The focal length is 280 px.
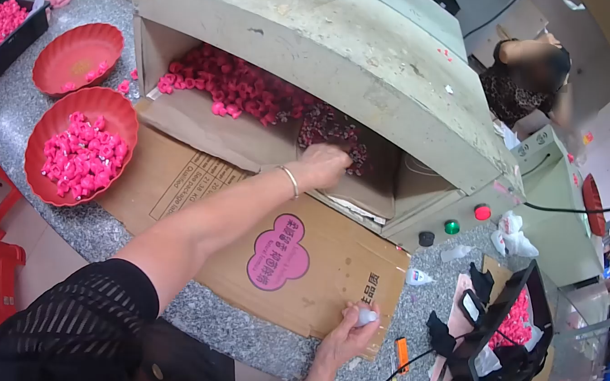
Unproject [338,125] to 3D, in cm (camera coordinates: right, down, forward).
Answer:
(7.6, -14.5, 60.9)

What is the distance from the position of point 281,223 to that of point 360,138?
27.7 cm

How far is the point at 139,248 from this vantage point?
0.759 feet

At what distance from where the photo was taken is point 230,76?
1.760 feet

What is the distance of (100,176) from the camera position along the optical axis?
0.358 meters

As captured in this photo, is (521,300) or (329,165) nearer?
(329,165)

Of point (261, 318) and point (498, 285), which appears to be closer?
point (261, 318)

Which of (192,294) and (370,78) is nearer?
(370,78)

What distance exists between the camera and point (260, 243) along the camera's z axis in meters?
0.465

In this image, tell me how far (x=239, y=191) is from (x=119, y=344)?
0.253 meters

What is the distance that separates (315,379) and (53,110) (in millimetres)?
686

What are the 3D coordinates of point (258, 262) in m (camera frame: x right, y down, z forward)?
(-0.077, 0.121, 0.450)

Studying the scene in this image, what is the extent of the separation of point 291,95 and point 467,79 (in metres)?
0.370

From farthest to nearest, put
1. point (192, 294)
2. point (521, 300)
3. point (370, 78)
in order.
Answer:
point (521, 300), point (192, 294), point (370, 78)

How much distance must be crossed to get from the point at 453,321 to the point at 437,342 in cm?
9.0

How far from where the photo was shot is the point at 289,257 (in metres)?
0.470

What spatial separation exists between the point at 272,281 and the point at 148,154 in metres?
0.316

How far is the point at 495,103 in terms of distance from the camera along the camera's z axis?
1.155m

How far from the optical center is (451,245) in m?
0.622

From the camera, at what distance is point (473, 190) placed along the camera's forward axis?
358mm

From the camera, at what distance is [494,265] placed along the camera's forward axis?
0.654 metres

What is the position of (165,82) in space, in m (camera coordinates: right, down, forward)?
(-0.280, -0.218, 0.483)

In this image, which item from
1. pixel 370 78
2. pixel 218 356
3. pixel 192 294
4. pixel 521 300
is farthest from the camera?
pixel 521 300
